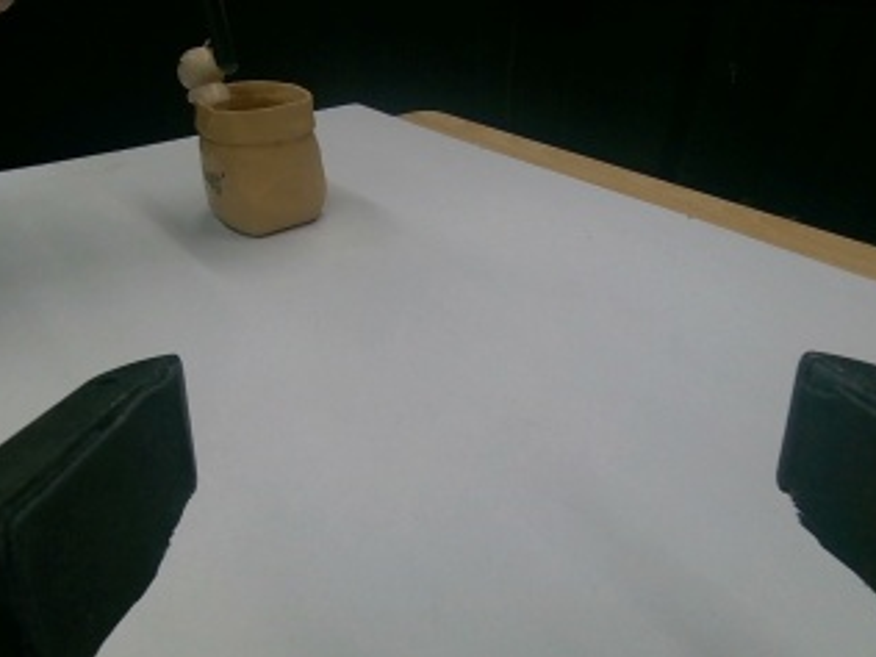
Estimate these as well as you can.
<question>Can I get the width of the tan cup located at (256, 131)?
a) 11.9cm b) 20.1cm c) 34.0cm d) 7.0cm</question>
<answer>d) 7.0cm</answer>
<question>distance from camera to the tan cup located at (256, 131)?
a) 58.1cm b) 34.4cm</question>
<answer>b) 34.4cm</answer>
